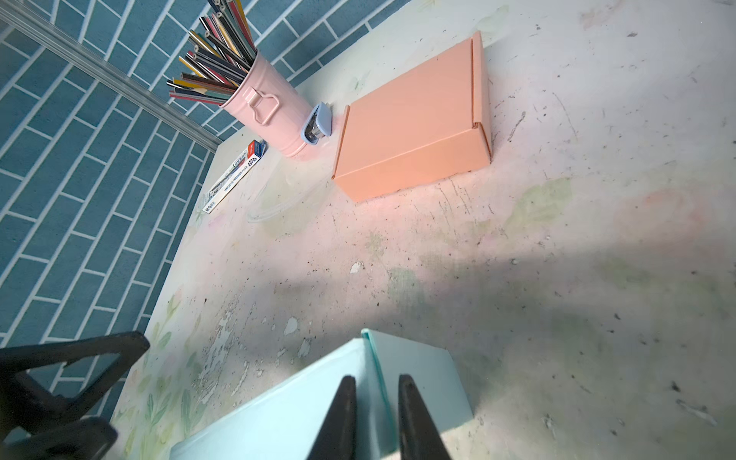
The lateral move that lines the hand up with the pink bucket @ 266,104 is 6in to the left.
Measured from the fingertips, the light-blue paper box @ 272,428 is 2in away.
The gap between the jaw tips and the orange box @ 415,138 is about 7in.
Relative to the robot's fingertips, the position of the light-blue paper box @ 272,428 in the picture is lower.
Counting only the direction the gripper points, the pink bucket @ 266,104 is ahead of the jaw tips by 14in.
